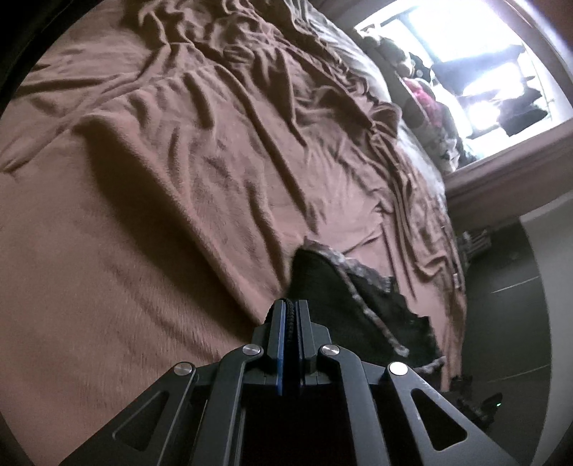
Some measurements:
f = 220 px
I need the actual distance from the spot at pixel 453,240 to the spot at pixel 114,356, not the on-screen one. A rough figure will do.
114 cm
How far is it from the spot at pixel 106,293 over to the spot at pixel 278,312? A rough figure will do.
10 cm
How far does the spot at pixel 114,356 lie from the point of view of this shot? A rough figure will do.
9 cm
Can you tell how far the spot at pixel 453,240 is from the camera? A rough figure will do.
81 cm
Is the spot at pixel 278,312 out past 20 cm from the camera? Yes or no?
No
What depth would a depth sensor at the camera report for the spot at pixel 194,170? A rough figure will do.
16 cm
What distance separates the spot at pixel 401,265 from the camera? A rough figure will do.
38 cm
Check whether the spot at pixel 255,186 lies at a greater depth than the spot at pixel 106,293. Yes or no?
Yes
